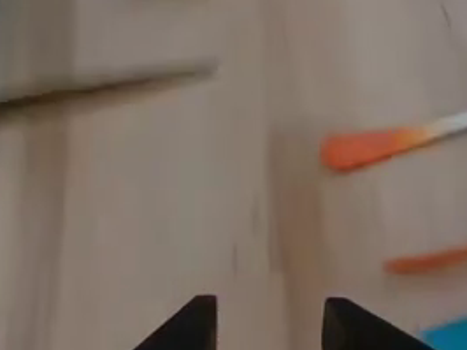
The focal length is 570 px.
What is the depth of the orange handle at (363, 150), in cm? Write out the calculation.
Actual size ≈ 4.3 cm
Edges: (321, 155), (421, 145)
Apparent size = sqrt((421 - 321)^2 + (155 - 145)^2) = 100 px
Distance from the camera = focal length * actual size / apparent size = 570 * 4.3 / 100 = 24.5 cm
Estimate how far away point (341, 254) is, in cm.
24.1
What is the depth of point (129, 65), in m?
0.316
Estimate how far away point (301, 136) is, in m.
0.267
